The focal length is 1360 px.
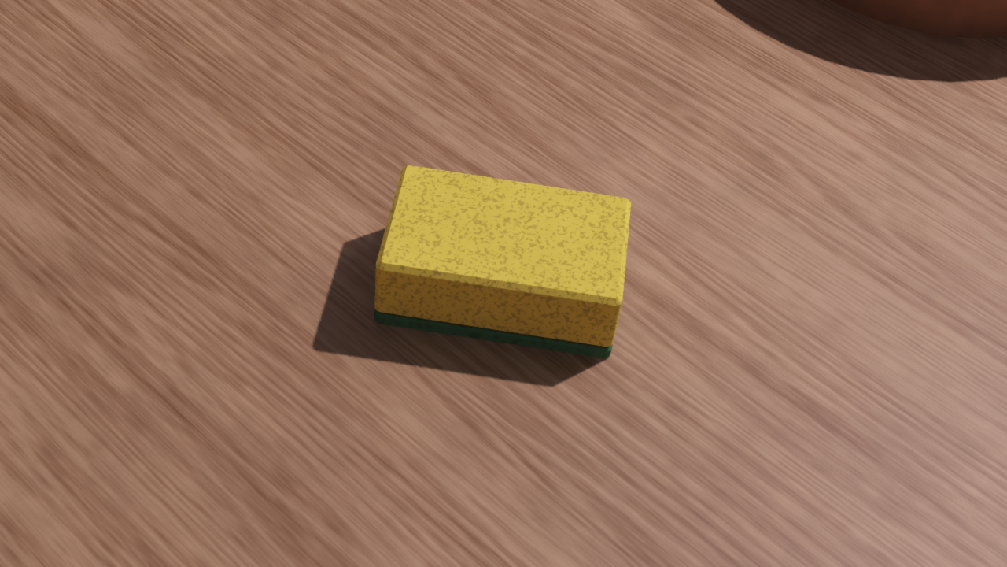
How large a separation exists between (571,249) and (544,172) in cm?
9.1

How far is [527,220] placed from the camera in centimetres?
54.3

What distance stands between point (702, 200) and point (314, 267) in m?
0.178

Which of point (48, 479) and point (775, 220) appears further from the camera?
point (775, 220)

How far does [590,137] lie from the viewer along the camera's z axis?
0.636m

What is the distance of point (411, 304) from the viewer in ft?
1.742

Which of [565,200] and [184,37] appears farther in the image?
[184,37]

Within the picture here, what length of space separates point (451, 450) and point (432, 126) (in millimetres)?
188

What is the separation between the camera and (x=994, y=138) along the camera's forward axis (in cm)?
66.4

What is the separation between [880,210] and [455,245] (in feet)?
0.691

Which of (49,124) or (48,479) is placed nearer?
(48,479)

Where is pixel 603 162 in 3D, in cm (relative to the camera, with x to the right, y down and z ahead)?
(4.6, -5.6, 62.5)

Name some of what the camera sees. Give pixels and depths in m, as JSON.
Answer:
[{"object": "sponge", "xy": [503, 261], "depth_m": 0.526}]

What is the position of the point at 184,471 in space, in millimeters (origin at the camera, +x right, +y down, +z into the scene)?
(-114, 67, 485)

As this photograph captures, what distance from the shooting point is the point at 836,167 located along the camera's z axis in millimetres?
637

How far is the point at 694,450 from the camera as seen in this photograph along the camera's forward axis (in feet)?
1.680

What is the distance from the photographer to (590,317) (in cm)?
52.4

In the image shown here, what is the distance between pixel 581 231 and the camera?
1.777ft
